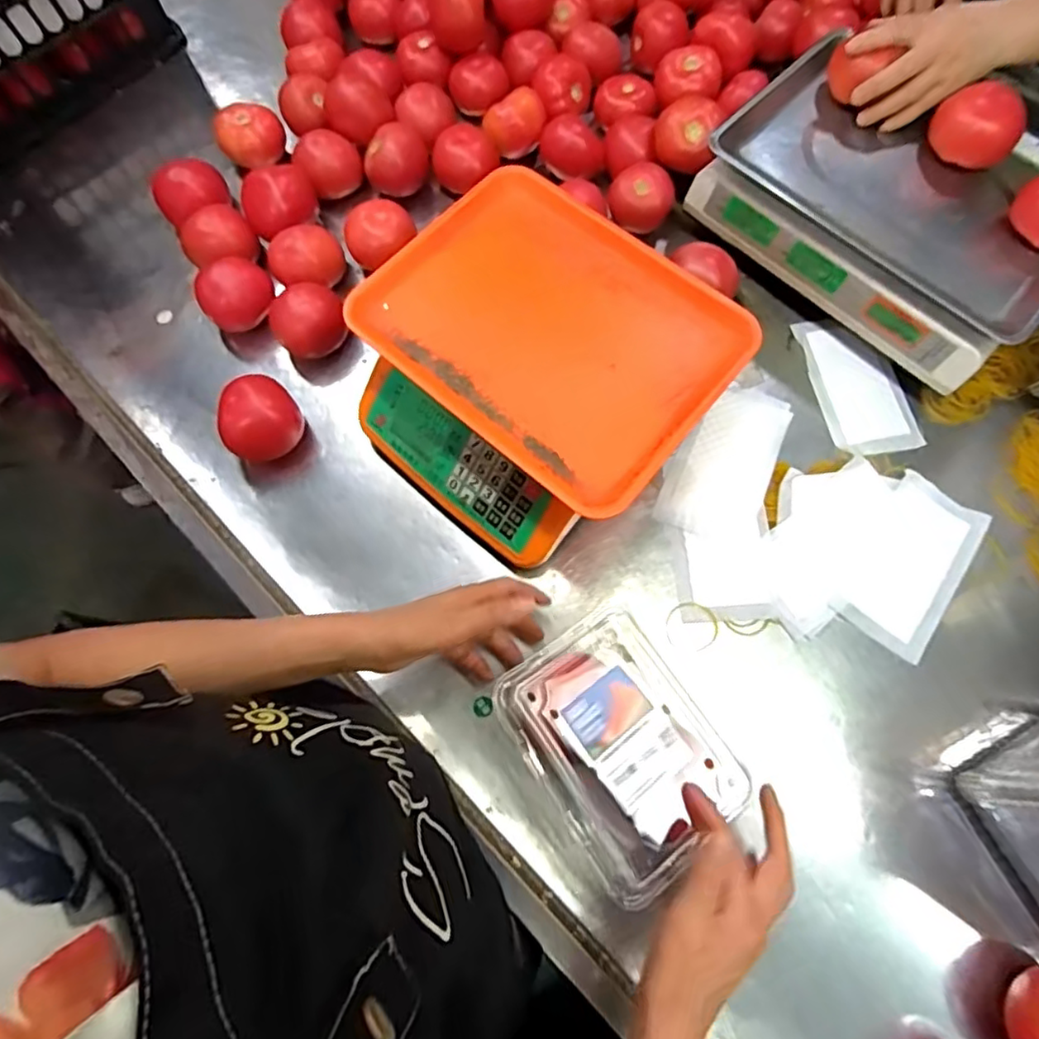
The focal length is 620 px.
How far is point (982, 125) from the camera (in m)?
0.58
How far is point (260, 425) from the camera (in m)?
0.56
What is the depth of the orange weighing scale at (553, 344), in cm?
57.3
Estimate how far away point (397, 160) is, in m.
0.68
